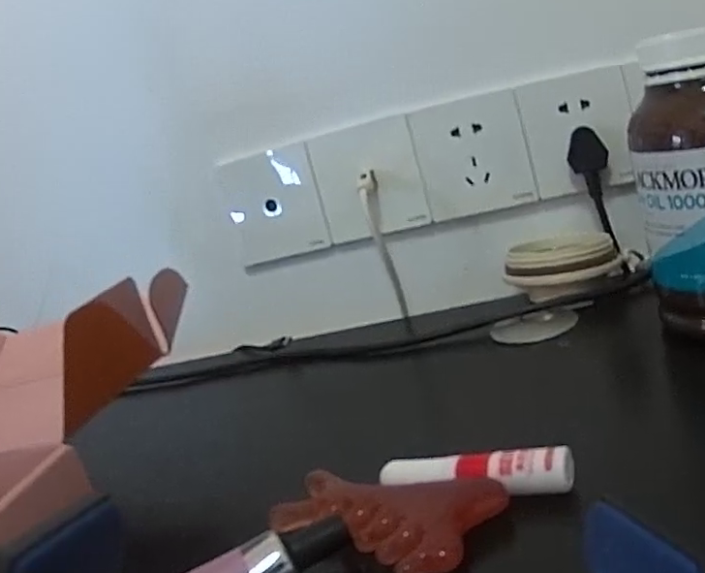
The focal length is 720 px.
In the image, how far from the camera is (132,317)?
369mm

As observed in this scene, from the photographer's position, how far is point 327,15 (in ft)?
1.791

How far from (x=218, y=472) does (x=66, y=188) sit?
1.263ft

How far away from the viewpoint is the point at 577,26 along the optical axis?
50.1cm

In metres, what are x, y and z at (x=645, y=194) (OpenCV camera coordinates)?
(0.159, -0.052, 0.366)

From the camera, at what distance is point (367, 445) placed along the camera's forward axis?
362mm

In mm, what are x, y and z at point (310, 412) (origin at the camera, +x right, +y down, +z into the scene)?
(-25, 76, 430)

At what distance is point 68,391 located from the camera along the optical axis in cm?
32.0

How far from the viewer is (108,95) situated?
2.003ft

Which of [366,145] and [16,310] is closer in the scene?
[366,145]

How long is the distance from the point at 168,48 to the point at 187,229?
0.160m

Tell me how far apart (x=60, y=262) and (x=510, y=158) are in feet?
1.423

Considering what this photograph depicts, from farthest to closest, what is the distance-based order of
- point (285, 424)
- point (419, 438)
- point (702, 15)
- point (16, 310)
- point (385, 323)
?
1. point (16, 310)
2. point (385, 323)
3. point (702, 15)
4. point (285, 424)
5. point (419, 438)

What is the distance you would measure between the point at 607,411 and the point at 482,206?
0.257m

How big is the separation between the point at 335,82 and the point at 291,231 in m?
0.128

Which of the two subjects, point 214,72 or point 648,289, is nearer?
point 648,289

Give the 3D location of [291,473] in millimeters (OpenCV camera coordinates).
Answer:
(-31, 95, 355)

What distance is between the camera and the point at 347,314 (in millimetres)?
601

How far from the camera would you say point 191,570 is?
0.258 metres

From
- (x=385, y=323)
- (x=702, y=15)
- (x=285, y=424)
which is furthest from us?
(x=385, y=323)

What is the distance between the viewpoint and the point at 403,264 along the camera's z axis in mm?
577

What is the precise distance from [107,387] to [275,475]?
97 millimetres

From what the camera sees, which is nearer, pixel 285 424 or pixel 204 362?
pixel 285 424
